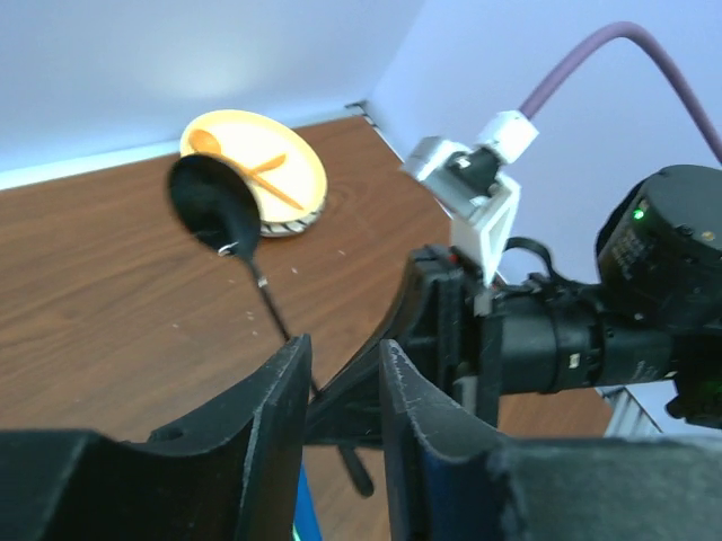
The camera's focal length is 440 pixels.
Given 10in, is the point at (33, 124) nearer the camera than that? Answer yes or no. no
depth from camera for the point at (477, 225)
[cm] Roughly 20.5cm.
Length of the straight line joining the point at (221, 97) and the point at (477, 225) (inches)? Roughly 20.9in in a straight line.
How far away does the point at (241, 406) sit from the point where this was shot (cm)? Roughly 8.6cm from the viewpoint.
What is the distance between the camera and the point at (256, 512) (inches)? About 2.9in.
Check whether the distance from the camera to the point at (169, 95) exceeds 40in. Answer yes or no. no
